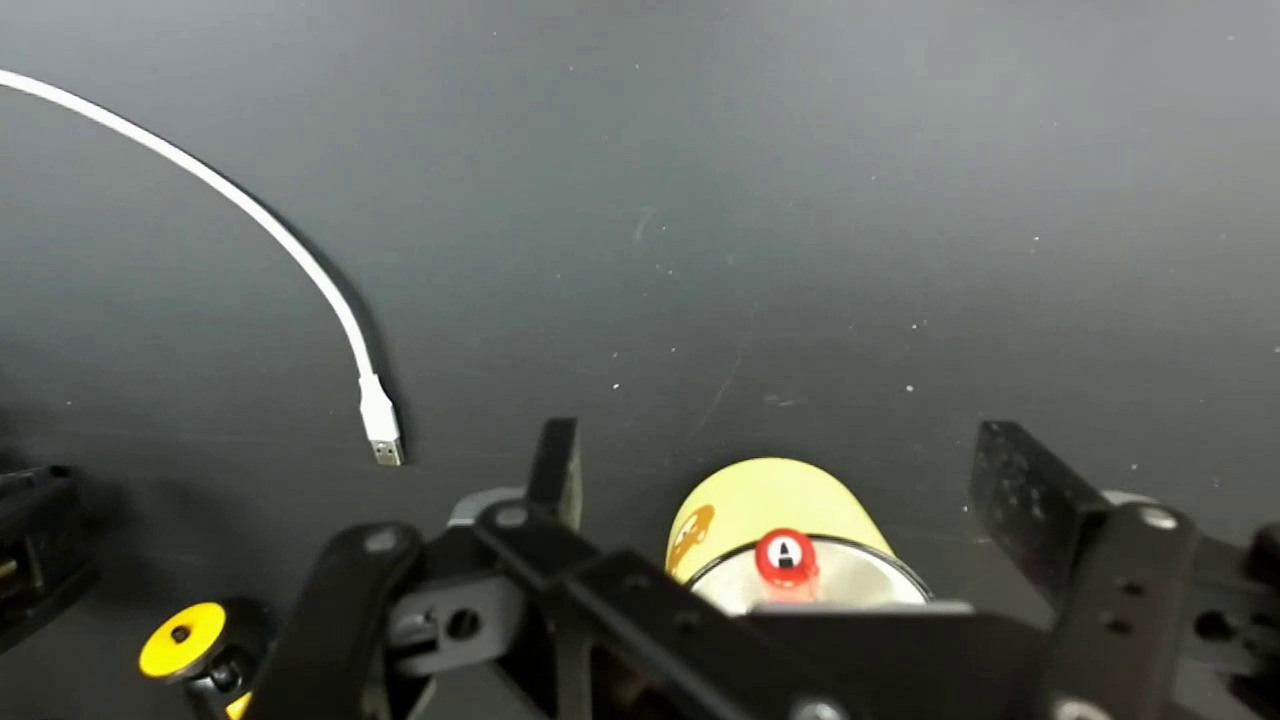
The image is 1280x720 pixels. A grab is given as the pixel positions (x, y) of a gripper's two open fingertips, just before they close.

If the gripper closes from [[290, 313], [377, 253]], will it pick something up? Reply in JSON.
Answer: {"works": true}

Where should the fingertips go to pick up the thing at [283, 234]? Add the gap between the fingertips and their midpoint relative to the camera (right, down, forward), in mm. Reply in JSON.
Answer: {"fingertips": [[328, 337], [386, 312]], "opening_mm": 28, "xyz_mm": [-118, -16, 303]}

